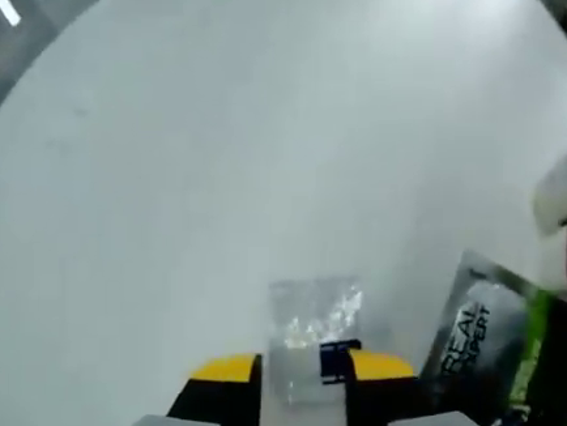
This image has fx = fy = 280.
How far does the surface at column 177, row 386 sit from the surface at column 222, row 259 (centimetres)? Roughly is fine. 8 cm
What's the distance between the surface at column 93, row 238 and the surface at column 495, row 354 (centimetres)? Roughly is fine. 28 cm
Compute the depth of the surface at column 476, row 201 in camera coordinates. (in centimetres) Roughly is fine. 14 cm
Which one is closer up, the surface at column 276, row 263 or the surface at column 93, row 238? The surface at column 276, row 263
